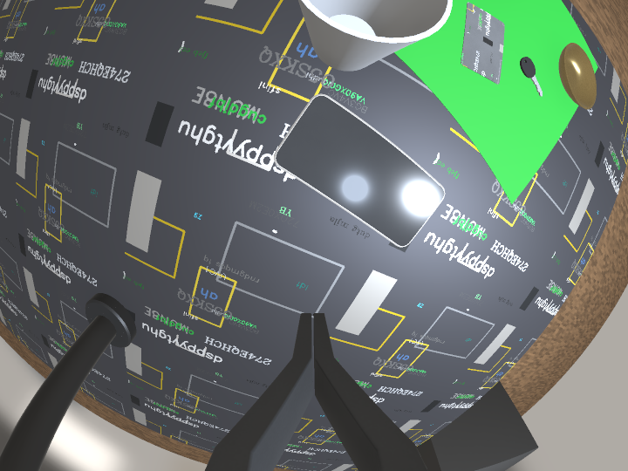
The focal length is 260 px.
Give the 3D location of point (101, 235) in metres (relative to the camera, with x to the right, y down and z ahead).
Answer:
(-0.264, -0.001, 0.247)

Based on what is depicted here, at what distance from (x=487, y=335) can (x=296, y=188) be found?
36.4 centimetres

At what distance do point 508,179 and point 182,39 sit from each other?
14.83 inches

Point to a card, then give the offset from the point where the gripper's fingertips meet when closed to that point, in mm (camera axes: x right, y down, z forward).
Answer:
[482,44], offset (178, -243, 76)

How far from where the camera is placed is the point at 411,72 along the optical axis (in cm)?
19.8

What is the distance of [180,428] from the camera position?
1.378 feet

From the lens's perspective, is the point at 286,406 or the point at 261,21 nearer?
the point at 286,406

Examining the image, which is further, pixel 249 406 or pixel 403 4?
pixel 249 406

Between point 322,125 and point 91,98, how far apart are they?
0.267 meters

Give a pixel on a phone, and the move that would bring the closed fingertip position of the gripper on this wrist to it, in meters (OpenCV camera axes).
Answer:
(359,170), offset (0.041, -0.099, 0.121)

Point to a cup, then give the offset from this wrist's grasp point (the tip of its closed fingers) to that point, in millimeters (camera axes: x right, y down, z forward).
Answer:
[369, 21], offset (50, -231, 68)

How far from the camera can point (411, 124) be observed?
216 mm

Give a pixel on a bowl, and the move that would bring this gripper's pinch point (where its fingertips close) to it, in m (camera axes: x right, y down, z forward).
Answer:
(564, 83), offset (0.309, -0.228, 0.066)

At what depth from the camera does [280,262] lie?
26.5 centimetres

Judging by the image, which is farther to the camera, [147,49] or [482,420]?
[482,420]

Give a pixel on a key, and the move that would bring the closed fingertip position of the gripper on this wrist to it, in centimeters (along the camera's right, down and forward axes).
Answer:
(529,71), offset (25.1, -23.1, 8.0)

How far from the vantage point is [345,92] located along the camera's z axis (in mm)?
206

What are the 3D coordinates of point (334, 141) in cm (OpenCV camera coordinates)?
(1.8, -8.1, 21.4)

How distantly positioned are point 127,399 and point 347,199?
1.998 ft

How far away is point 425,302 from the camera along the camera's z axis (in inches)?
11.47

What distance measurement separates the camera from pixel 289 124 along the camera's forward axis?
0.215 m

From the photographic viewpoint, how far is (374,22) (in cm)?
16.7
